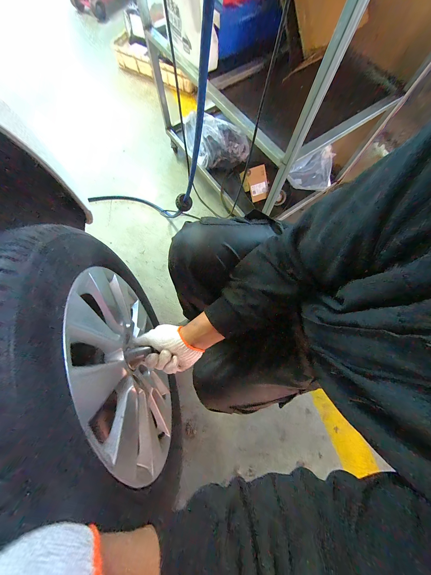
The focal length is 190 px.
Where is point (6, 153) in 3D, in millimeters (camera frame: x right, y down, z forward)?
(-390, -249, 359)

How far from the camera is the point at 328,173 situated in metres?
0.93

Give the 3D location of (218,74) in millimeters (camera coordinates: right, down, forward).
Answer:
(12, -769, 695)

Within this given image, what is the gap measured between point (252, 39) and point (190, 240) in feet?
2.45

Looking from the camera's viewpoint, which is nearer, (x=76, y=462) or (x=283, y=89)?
(x=76, y=462)

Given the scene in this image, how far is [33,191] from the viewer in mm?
403

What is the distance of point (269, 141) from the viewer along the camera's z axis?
0.57m

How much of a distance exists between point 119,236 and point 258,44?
89.7 cm

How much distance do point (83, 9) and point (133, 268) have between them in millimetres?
2224

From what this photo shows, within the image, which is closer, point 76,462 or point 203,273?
point 76,462

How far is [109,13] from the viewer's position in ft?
5.38

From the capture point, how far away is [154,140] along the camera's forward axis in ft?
3.55

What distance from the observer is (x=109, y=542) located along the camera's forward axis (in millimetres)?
152

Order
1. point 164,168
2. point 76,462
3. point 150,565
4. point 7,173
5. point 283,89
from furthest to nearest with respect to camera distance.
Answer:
point 164,168 > point 283,89 > point 7,173 > point 76,462 > point 150,565

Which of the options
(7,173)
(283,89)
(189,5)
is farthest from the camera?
(283,89)

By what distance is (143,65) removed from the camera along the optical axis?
1.26m

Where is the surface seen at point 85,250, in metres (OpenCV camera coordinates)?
(-0.258, -0.074, 0.382)

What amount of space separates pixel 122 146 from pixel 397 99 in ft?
4.09

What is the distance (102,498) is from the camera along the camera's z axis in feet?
0.67

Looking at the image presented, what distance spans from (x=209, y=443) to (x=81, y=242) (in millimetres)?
811

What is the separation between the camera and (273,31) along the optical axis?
1.840ft

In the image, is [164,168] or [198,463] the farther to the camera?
[164,168]

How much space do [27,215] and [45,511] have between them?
0.49 metres
